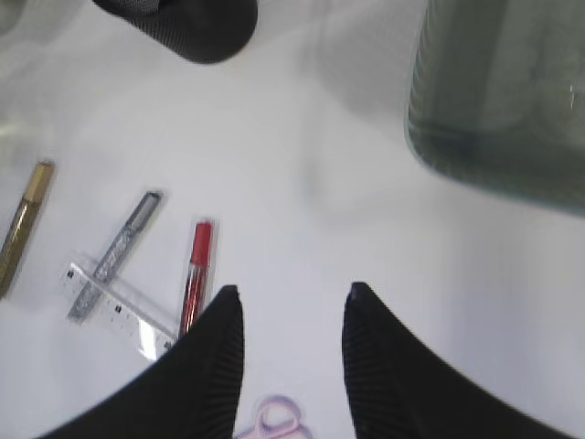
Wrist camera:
I'd like the distance from the camera to the basket at [503, 91]. I need it in m. Just the number.
0.311
Estimate, in the real 3D scene, the distance from the pen holder at [182, 24] to the silver glue at [124, 251]. I need it in m. Just the number.
0.184
Are the camera and the red glue at [196, 275] separated by more than 0.8 meters?
no
Find the distance between the ruler at [118, 306] and the camera. I need it in m. Just the number.
0.374
Give the 3D distance separating the basket at [503, 91] and the pink scissors at [274, 420]. I need it in m. Just the number.
0.294
Order the pink scissors at [274, 420] and the pen holder at [182, 24] by distance to the camera: which is closest?
pen holder
Of pixel [368, 404] and pixel [439, 323], which sits deeper in the scene?
pixel [439, 323]
